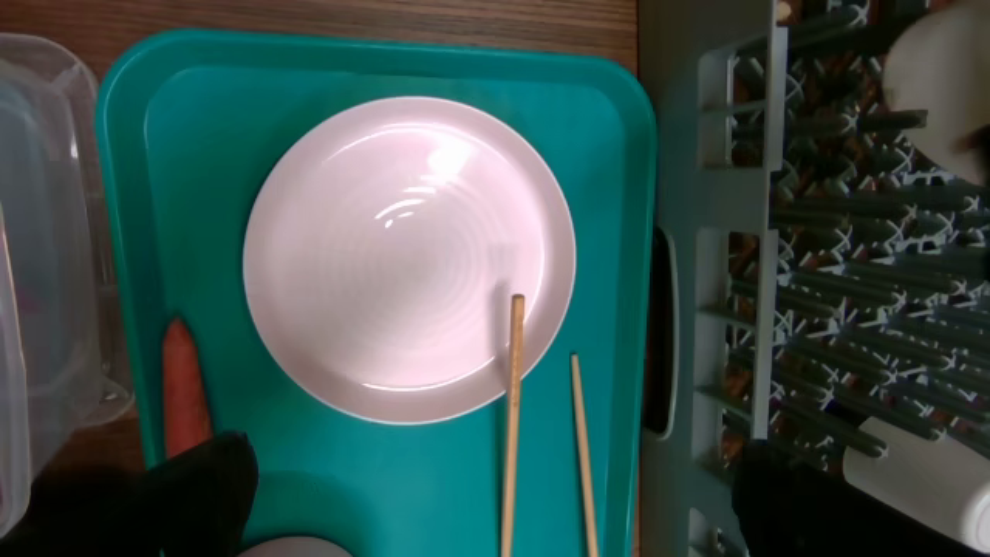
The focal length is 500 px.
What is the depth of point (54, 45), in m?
0.232
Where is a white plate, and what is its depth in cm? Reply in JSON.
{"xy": [410, 226], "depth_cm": 29.6}
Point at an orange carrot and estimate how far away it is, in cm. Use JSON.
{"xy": [187, 410], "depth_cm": 26.5}
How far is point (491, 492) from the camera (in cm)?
34.8
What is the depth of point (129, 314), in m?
0.251
